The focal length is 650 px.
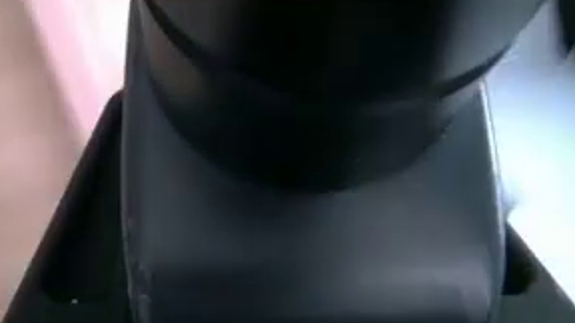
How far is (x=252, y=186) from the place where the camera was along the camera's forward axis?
7.2cm

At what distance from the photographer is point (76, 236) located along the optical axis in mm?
92

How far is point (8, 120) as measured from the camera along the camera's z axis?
52.3 cm

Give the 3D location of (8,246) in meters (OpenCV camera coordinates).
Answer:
(-0.256, 0.078, 0.574)

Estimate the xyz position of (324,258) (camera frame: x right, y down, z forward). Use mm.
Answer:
(4, 10, 71)

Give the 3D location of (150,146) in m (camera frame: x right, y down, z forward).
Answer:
(-0.015, -0.002, 0.071)

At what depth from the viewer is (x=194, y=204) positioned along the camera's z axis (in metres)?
0.07

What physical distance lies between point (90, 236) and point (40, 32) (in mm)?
446

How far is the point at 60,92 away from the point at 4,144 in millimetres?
75

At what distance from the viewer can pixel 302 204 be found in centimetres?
7.2

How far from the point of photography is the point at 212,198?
0.07 m

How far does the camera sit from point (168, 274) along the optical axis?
68mm

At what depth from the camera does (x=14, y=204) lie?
55.4cm

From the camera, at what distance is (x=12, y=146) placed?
0.53 m
